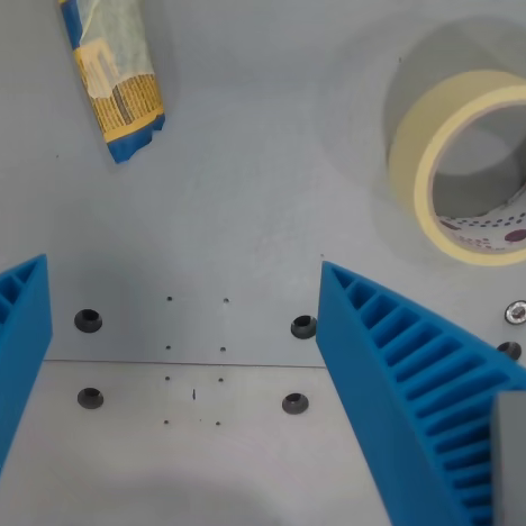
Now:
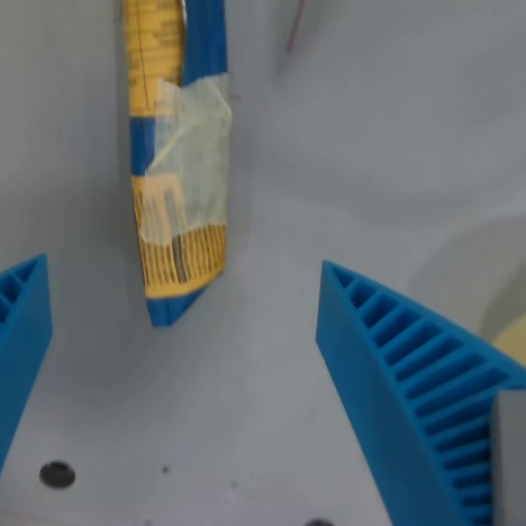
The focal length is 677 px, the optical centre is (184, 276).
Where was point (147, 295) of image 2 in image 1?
[106, 139]
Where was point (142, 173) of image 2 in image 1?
[78, 45]
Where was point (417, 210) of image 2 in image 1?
[302, 32]
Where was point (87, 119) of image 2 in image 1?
[34, 21]
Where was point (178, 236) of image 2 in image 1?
[115, 87]
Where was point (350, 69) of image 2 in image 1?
out of view
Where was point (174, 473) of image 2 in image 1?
[176, 300]
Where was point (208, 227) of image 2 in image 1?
[138, 77]
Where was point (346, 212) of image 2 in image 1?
[248, 48]
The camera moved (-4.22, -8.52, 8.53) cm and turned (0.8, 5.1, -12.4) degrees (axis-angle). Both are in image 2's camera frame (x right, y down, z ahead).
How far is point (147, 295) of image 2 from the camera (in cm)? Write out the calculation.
In image 1: (106, 139)
Lens distortion: small
Corrected for the turn = (106, 139) rotated by (-0.8, -5.1, 12.4) degrees = (76, 127)
Parallax in y = 127 − 295 = -168 px
Pixels from centre = 127 − 276 = -149 px
Depth = (focal length × move down − pixels from centre × move ahead) / parallax = (677 × (-8.52) − (-149) × 8.53) / (-168) = (-5768.04 − (-1270.97)) / (-168) = -4497.07 / (-168) = 26.8 cm
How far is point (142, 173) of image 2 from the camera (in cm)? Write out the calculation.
In image 1: (78, 45)
Lens distortion: small
Corrected for the turn = (78, 45) rotated by (-0.8, -5.1, 12.4) degrees = (68, 28)
Parallax in y = 28 − 173 = -145 px
Pixels from centre = 28 − 276 = -248 px
Depth = (focal length × move down − pixels from centre × move ahead) / parallax = (677 × (-8.52) − (-248) × 8.53) / (-145) = (-5768.04 − (-2115.44)) / (-145) = -3652.6 / (-145) = 25.2 cm
